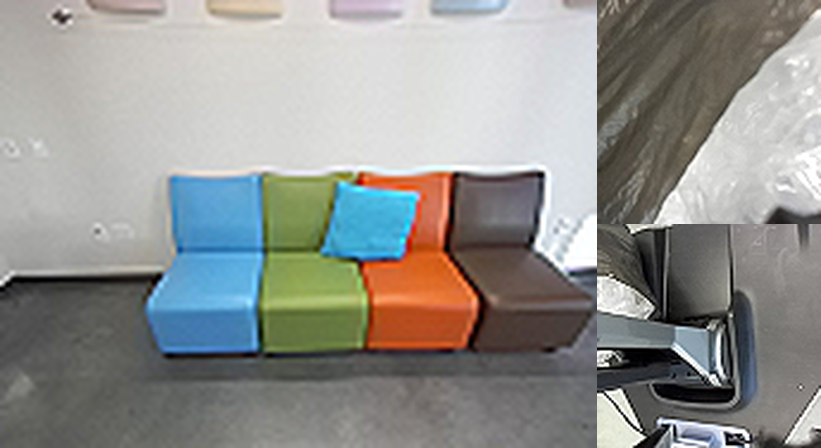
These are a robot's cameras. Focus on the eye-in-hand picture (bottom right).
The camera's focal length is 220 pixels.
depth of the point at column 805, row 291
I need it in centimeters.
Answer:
Depth: 36.7 centimeters.
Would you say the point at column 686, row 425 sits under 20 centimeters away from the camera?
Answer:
No.
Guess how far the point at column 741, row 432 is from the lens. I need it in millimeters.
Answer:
411 millimeters.
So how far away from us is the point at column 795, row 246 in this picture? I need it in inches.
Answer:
Estimated at 14.6 inches.
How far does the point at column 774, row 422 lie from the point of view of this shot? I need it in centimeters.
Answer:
Maybe 38.4 centimeters.
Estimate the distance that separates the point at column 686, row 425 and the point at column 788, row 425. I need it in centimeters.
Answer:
The distance is about 22.0 centimeters.
